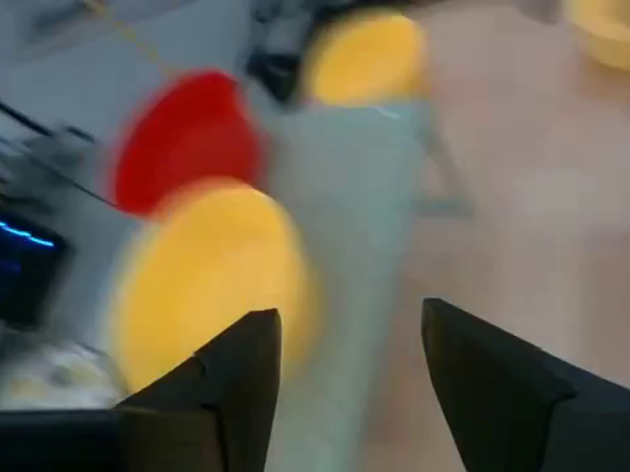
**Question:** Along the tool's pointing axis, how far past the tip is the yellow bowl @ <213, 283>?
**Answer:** Around 5.0 in

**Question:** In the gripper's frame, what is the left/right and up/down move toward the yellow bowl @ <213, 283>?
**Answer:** 2.6 in left / 2.1 in down

